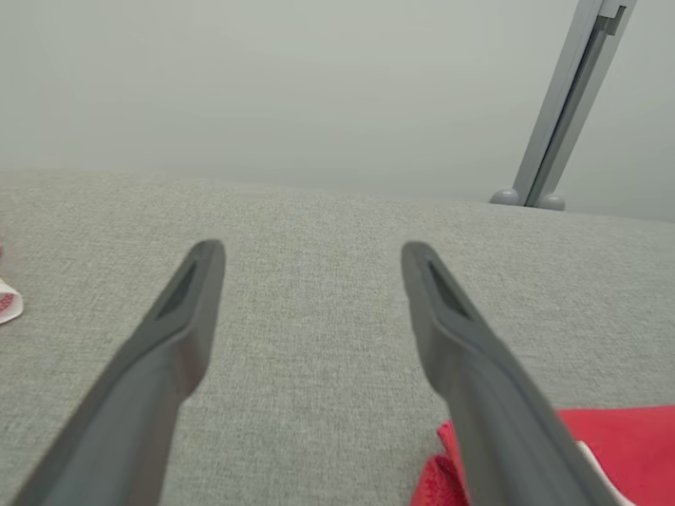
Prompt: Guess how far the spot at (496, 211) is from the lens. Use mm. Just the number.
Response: 391

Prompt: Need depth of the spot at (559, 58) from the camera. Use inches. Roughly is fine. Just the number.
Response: 23

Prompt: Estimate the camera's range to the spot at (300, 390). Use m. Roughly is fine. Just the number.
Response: 0.21

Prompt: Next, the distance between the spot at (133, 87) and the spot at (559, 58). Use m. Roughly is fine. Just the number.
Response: 0.57

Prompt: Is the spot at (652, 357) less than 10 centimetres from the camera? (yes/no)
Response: No.

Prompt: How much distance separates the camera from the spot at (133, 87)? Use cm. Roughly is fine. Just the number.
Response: 63

